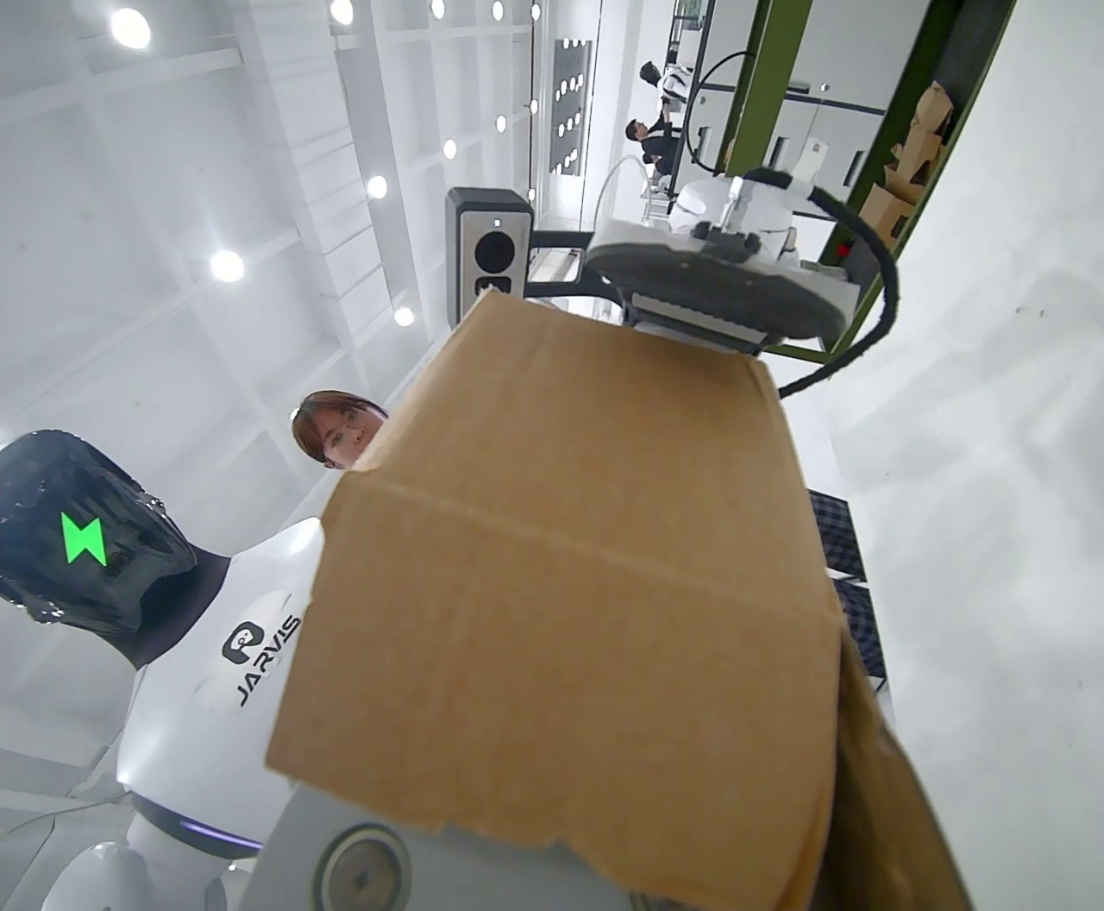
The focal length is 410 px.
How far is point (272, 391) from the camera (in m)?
3.92
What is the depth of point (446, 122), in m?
4.40
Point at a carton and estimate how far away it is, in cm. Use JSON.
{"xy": [558, 594], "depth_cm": 5.4}
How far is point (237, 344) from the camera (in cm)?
356.9
